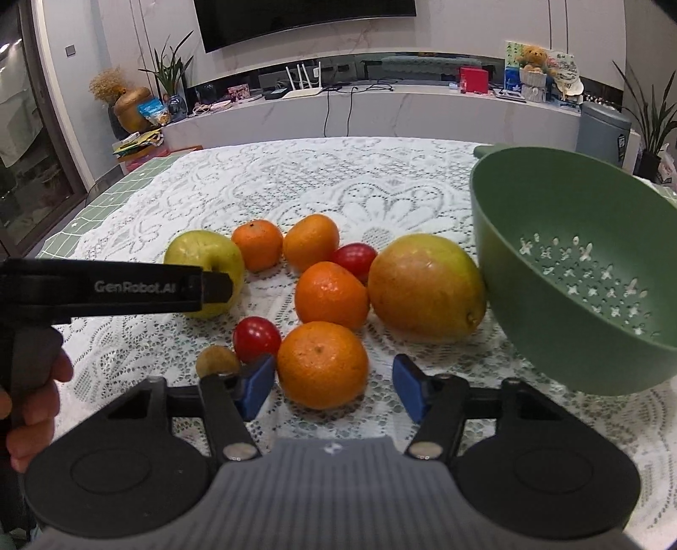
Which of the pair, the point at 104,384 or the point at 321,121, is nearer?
the point at 104,384

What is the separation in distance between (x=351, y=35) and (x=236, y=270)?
1692mm

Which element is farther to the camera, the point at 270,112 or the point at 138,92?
the point at 138,92

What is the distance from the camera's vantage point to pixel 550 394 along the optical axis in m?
0.14

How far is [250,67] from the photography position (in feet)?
5.06

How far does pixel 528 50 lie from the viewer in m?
1.00

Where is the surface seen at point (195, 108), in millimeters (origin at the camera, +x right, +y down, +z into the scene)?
(-926, -1176, 1729)

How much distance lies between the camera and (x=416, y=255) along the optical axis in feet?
0.54

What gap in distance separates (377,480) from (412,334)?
125mm

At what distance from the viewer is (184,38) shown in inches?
55.32

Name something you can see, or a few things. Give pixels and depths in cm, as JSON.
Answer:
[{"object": "round orange mandarin", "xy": [323, 365], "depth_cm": 14.7}, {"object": "green perforated plastic colander", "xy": [593, 270], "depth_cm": 20.1}]

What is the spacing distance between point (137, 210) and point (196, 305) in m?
0.39

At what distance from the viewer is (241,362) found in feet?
0.60

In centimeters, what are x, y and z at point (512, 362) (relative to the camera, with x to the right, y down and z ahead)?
(10.7, 4.7, 16.6)

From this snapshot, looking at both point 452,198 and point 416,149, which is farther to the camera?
point 416,149

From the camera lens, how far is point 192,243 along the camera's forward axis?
19.3 centimetres

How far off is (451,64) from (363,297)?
1.71 metres

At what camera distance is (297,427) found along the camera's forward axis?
159mm
